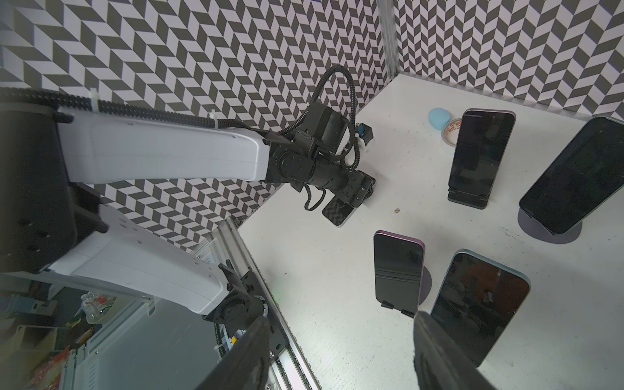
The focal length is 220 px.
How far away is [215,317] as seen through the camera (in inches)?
14.80

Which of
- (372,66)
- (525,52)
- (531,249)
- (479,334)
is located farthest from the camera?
(372,66)

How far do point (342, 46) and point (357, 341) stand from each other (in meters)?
0.695

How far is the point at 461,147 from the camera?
0.368 metres

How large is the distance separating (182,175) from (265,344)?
23.8 centimetres

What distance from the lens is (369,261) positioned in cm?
44.4

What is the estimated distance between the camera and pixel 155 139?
222mm

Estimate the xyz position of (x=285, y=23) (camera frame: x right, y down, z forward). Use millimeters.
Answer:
(-109, -396, 508)

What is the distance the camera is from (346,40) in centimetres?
62.0

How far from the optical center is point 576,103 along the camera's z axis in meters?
0.440

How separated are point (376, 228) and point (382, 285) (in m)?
0.148

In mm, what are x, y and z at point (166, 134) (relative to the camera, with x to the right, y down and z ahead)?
(-173, -67, 226)

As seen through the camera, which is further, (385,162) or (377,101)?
(377,101)

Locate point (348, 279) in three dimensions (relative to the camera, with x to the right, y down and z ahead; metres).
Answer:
(0.034, 0.146, 0.443)

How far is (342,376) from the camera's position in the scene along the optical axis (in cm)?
36.7

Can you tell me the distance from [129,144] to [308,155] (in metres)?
0.213

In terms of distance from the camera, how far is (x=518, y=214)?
0.394 meters

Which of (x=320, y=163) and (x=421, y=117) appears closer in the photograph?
(x=320, y=163)

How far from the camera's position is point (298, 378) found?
1.261 feet

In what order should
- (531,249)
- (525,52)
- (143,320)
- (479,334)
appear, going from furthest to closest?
(143,320) > (525,52) > (531,249) > (479,334)

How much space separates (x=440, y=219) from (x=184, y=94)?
586 millimetres

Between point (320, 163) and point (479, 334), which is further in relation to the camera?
point (320, 163)

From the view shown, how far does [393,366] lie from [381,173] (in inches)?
14.64
